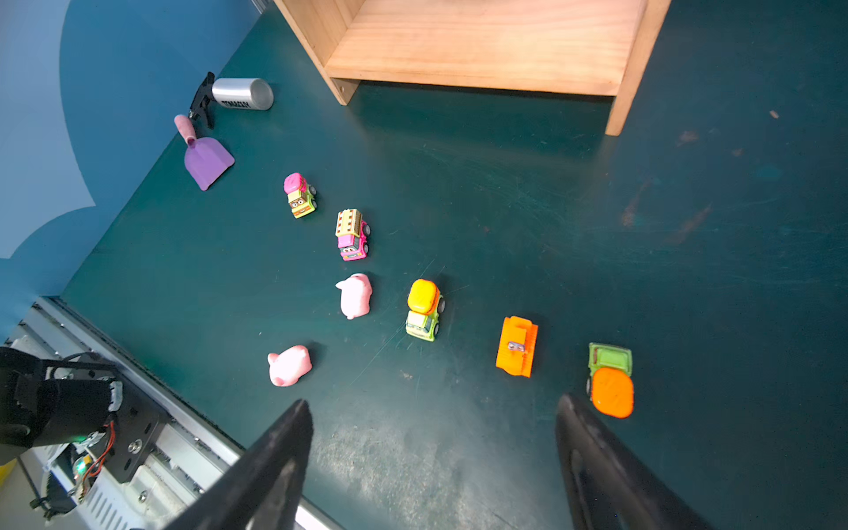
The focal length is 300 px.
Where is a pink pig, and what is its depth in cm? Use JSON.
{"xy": [289, 363], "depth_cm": 30.6}
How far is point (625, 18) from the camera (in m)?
0.299
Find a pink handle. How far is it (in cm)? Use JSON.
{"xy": [183, 124], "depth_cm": 55.4}
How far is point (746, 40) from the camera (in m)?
0.324
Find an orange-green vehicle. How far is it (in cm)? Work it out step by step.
Pixel: (425, 300)
Edges: (416, 337), (432, 281)
Size in the image = sqrt((432 - 416)^2 + (337 - 281)^2) = 58 px
Actual size ≈ 5.3 cm
Distance = focal length * actual size / size in the image = 300 * 5.3 / 58 = 27.4 cm
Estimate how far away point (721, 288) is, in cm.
24.7
